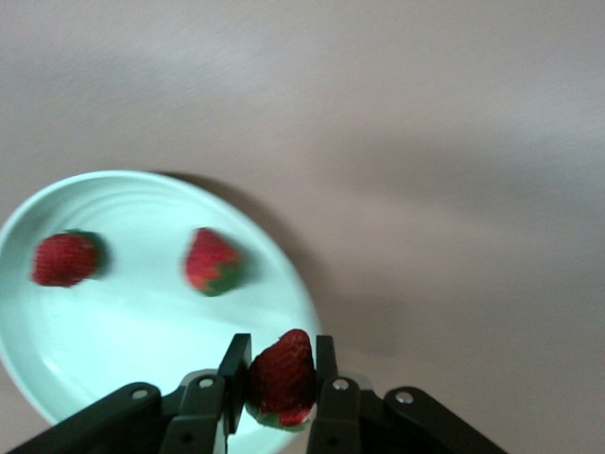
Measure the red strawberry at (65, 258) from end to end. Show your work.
Actual span ≈ 3.0 cm
Edge pixels: (64, 286), (66, 233)
Span in pixels = √((66 - 64)² + (286 - 233)²) = 53 px
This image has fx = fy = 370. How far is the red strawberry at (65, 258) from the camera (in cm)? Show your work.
Depth = focal length × actual span / span in pixels = 370 × 3.0 / 53 = 20.9 cm
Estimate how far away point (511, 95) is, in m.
0.17
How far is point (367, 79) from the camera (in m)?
0.18
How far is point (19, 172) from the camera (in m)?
0.22
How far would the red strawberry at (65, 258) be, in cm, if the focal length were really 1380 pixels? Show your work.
Depth = focal length × actual span / span in pixels = 1380 × 3.0 / 53 = 78.1 cm
